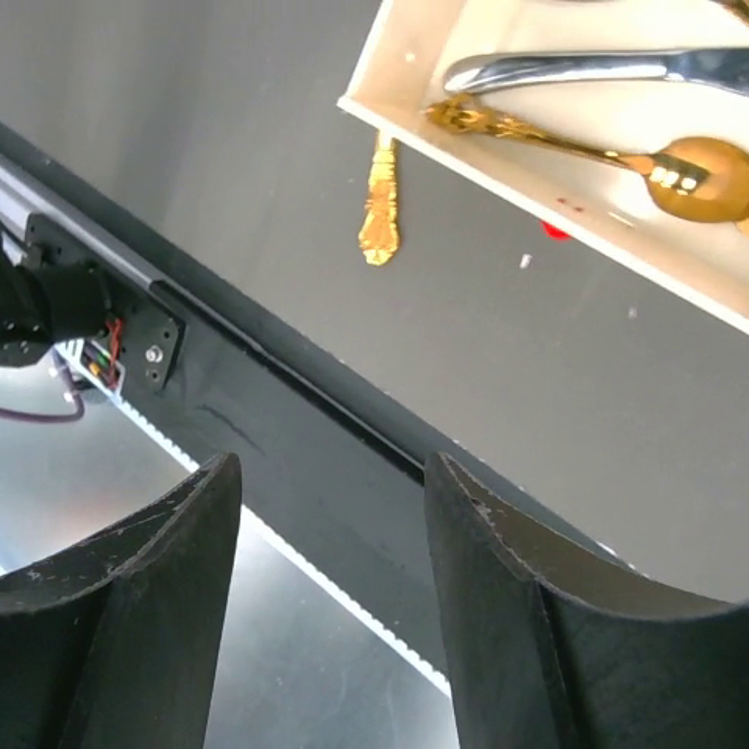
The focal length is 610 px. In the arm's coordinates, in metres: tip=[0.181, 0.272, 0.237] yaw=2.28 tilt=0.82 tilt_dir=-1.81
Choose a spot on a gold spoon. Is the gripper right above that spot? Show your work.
Gold spoon: pixel (701, 180)
Spot straight below the gripper: (550, 336)
Error right in the image ≈ 0.065 m
Error up in the image ≈ 0.080 m
Image right, in the arm's axes = (cos(yaw), sin(yaw)) = (cos(2.28), sin(2.28)) = (-0.651, 0.759)
Image up, in the arm's axes = (-sin(yaw), cos(yaw)) = (-0.759, -0.651)
Move = error right × image right + error up × image up = 0.065 × (-0.651, 0.759) + 0.080 × (-0.759, -0.651) = (-0.103, -0.003) m
Target = tip + move = (0.181, 0.272) + (-0.103, -0.003) = (0.078, 0.269) m
Distance to move = √((-0.103)² + (-0.003)²) = 0.103 m
Lined up (within 0.02 m)? 0.103 ≥ 0.02, so no
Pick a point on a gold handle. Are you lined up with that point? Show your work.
Gold handle: pixel (462, 116)
Spot straight below the gripper: (550, 336)
Error right in the image ≈ -0.052 m
Error up in the image ≈ 0.116 m
Image right, in the arm's axes = (cos(yaw), sin(yaw)) = (cos(2.28), sin(2.28)) = (-0.651, 0.759)
Image up, in the arm's axes = (-sin(yaw), cos(yaw)) = (-0.759, -0.651)
Move = error right × image right + error up × image up = -0.052 × (-0.651, 0.759) + 0.116 × (-0.759, -0.651) = (-0.054, -0.115) m
Target = tip + move = (0.181, 0.272) + (-0.054, -0.115) = (0.127, 0.157) m
Distance to move = √((-0.054)² + (-0.115)²) = 0.127 m
Lined up (within 0.02 m)? 0.127 ≥ 0.02, so no
